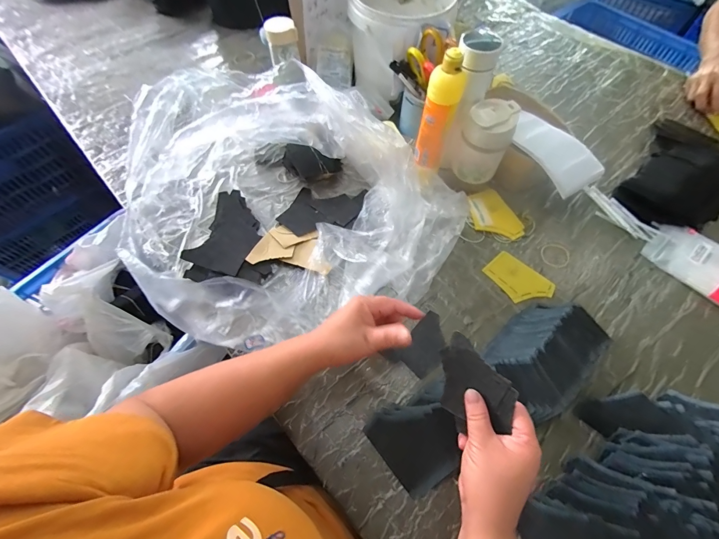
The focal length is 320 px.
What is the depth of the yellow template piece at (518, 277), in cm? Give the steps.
Endpoints: (493, 258), (551, 297)
Actual span: about 11.8 cm
Span in pixels = sqrt((551 - 493)^2 + (297 - 258)^2) = 70 px
Depth = focal length * actual span / span in pixels = 320 * 11.8 / 70 = 53.9 cm
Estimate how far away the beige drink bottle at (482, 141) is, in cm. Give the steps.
Endpoints: (498, 98), (471, 184)
Actual span: about 16.2 cm
Span in pixels = sqrt((498 - 471)^2 + (184 - 98)^2) = 90 px
Depth = focal length * actual span / span in pixels = 320 * 16.2 / 90 = 57.6 cm
